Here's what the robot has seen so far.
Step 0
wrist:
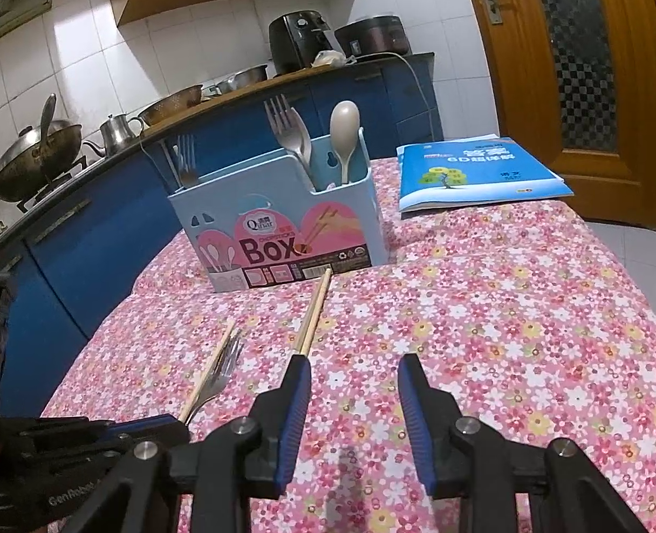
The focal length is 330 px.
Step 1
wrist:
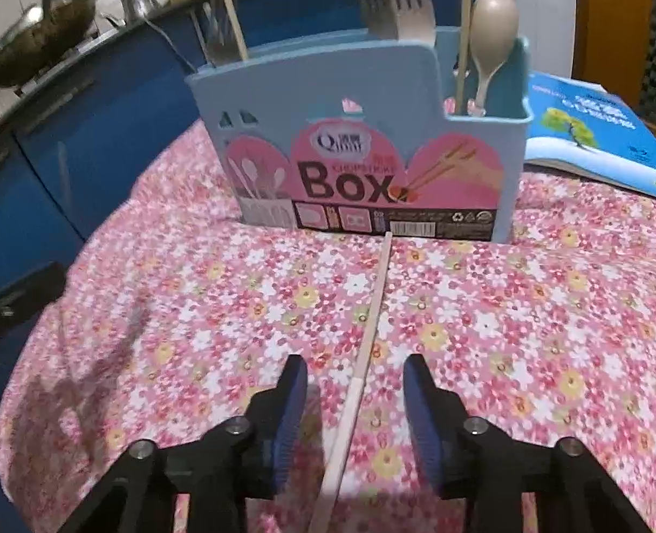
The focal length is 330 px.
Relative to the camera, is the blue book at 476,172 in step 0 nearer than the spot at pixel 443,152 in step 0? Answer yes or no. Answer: Yes
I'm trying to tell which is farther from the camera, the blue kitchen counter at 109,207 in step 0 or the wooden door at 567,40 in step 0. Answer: The wooden door
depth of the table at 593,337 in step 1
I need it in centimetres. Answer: 12 centimetres
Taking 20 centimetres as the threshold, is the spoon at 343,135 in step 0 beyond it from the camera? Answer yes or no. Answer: Yes
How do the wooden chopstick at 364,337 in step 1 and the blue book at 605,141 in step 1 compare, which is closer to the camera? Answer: The wooden chopstick
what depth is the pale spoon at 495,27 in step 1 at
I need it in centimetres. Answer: 13 centimetres
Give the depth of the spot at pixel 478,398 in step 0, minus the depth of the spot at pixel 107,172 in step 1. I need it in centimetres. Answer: -35 centimetres
